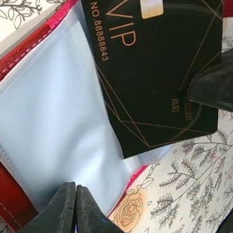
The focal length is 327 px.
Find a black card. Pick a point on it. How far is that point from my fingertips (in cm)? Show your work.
Where the fingertips would meet: at (74, 192), depth ≈ 14.9 cm
Black card: at (155, 53), depth ≈ 14.0 cm
Ahead = object depth - fingertip depth = 14.0 - 14.9 = -0.9 cm
Right of the fingertips ≈ 3.5 cm
Down from the fingertips ≈ -6.1 cm
Straight-line distance = √(ahead² + right² + down²) = √((-0.9)² + 3.5² + (-6.1)²) = 7.1 cm
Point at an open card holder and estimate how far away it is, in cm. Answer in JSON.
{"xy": [34, 116], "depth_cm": 12.7}
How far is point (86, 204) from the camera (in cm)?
11.3
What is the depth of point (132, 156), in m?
0.18
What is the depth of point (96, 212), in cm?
10.7
